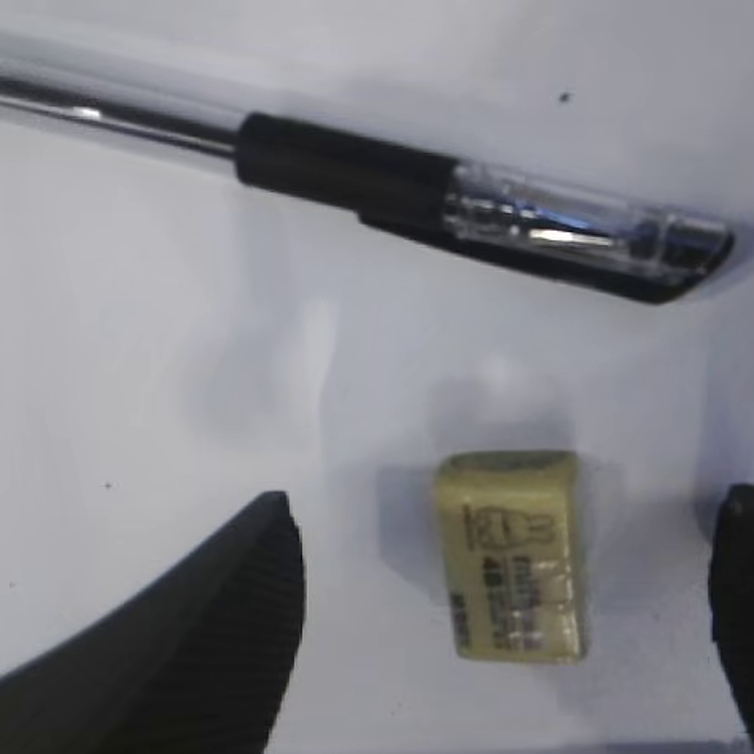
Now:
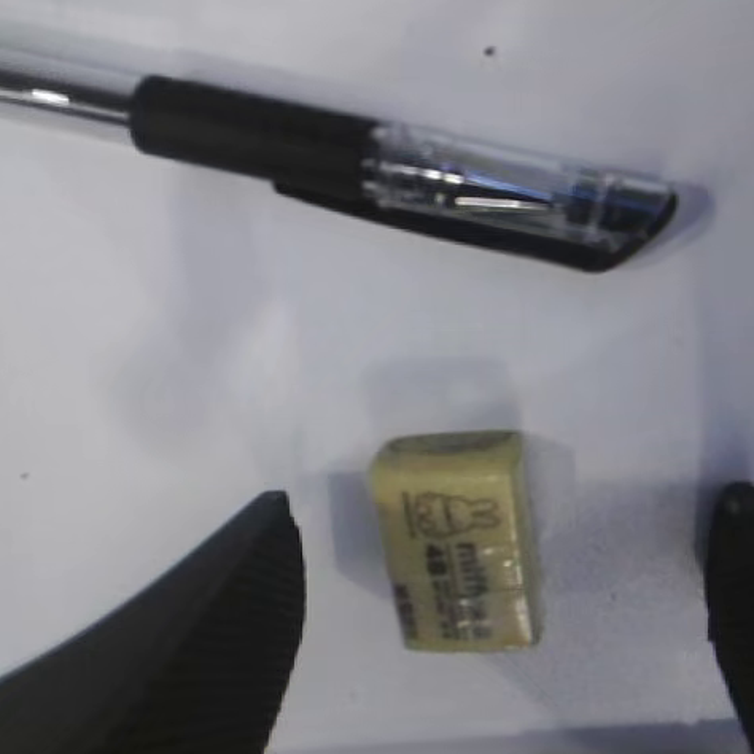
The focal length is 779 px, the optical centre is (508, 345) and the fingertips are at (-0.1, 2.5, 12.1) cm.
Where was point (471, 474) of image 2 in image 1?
[530, 491]
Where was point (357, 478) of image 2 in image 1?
[416, 492]
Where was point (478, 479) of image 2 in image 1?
[536, 496]
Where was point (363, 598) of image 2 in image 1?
[416, 606]
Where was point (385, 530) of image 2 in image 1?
[445, 541]
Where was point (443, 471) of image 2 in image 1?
[503, 487]
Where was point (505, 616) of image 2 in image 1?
[555, 629]
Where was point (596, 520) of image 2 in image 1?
[642, 536]
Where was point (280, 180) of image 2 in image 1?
[365, 212]
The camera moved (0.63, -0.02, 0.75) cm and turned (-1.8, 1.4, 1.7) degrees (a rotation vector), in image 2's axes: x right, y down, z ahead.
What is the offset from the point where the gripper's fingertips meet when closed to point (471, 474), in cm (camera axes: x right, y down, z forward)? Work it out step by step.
In image 1: (530, 491)
Lens distortion: small
Without the rotation = (530, 491) rotated by (1.8, -1.4, -1.7) degrees = (515, 465)
Parallax in x = 515 - 471 = 44 px
Pixels from centre = 515 - 508 = 7 px
Depth = (focal length * move right - pixels from centre * move ahead) / parallax = (779 * 0.63 - 7 * 0.75) / 44 = (490.77 - 5.25) / 44 = 485.52 / 44 = 11.0 cm
Right of the camera = (x - centre x) * depth / focal length = (471 - 508) * 11.0 / 779 = -0.5 cm
Down from the camera = (y - centre y) * depth / focal length = (474 - 345) * 11.0 / 779 = 1.8 cm
Offset = (right, down, depth) - fingertips = (-0.5, 1.8, 11.0) - (-0.1, 2.5, 12.1) = (-0.4, -0.7, -1.1) cm
Is that point where the fingertips would close? maybe
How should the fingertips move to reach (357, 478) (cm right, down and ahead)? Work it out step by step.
In image 1: (416, 492)
Lens distortion: small
Without the rotation = (416, 492) rotated by (1.8, -1.4, -1.7) degrees = (401, 470)
Parallax in x = 401 - 357 = 44 px
Pixels from centre = 401 - 508 = -107 px
Depth = (focal length * move right - pixels from centre * move ahead) / parallax = (779 * 0.63 - (-107) * 0.75) / 44 = (490.77 - (-80.25)) / 44 = 571.02 / 44 = 13.0 cm
Right of the camera = (x - centre x) * depth / focal length = (357 - 508) * 13.0 / 779 = -2.5 cm
Down from the camera = (y - centre y) * depth / focal length = (478 - 345) * 13.0 / 779 = 2.2 cm
Offset = (right, down, depth) - fingertips = (-2.5, 2.2, 13.0) - (-0.1, 2.5, 12.1) = (-2.4, -0.3, 0.9) cm
Is that point where the fingertips would close? maybe
